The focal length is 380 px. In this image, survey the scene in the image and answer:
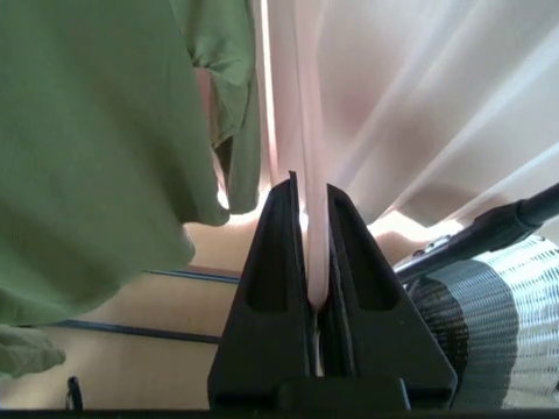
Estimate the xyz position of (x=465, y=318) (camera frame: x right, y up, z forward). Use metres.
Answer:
(0.445, -0.261, 0.904)

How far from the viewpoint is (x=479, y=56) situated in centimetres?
47.4

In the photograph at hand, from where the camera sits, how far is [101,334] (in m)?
0.89

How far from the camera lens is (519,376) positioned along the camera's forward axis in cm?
72.3

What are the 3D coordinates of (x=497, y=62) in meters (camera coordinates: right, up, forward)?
(0.279, 0.188, 0.480)

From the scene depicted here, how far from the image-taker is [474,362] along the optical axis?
0.85 m

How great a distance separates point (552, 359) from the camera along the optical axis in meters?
0.67

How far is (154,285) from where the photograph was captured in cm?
93.3

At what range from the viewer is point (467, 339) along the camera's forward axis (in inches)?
35.04

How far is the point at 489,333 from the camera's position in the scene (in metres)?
0.84

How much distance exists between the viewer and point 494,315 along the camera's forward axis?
83.3 cm

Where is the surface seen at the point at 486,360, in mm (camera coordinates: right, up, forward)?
(451, -329, 821)
